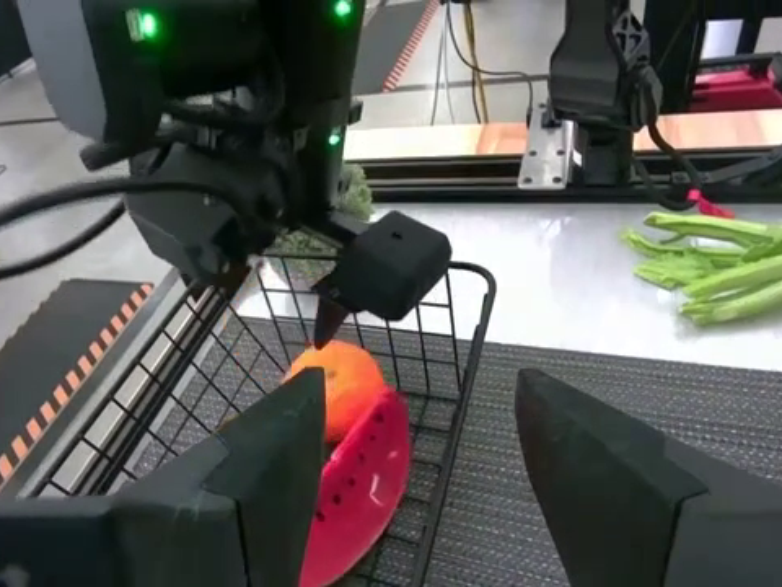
From the fingertips, how far forward (along the gripper axis) is the wrinkled orange fruit? In cm, please.
Answer: Only counting the approach direction, the wrinkled orange fruit is forward of the fingertip plane by 25.6 centimeters.
how much do we shift the wrist sideways to center the fingers on the wrinkled orange fruit
In cm, please.
Answer: The side offset from the fingertips to the wrinkled orange fruit works out to 3.2 centimeters to the left.
